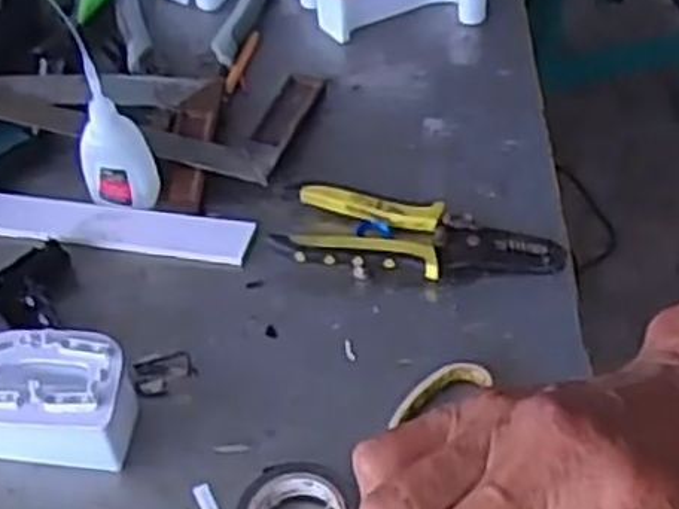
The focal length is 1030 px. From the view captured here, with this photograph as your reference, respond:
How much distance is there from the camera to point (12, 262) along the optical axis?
62.8cm

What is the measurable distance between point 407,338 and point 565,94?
3.965ft

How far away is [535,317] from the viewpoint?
1.950 ft

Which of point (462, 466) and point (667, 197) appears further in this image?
point (667, 197)

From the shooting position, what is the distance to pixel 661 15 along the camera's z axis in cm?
198.5

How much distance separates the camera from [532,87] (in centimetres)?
71.4

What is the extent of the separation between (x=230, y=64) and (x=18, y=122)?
147 mm

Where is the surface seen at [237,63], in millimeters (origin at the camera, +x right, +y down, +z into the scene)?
(-72, -135, 732)

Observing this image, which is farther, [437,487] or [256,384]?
[256,384]

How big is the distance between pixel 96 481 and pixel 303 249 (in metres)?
0.171

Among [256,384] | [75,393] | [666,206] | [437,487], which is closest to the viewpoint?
[437,487]

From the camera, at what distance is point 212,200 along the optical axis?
659 millimetres

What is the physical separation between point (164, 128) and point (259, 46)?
4.13 inches

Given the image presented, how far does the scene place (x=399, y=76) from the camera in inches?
29.15

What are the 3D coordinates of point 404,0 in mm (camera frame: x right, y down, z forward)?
(48, -189, 765)

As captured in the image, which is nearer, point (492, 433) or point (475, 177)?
point (492, 433)

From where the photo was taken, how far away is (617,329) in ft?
4.781

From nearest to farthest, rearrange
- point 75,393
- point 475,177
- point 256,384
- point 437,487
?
point 437,487, point 75,393, point 256,384, point 475,177

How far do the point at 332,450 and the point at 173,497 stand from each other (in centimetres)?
8.5

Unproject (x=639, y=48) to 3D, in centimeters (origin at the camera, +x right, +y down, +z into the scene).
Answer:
(51.2, -35.2, 172.7)

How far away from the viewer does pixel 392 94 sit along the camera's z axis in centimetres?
72.5

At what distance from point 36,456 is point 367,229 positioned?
0.751ft

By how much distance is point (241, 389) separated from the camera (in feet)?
1.885
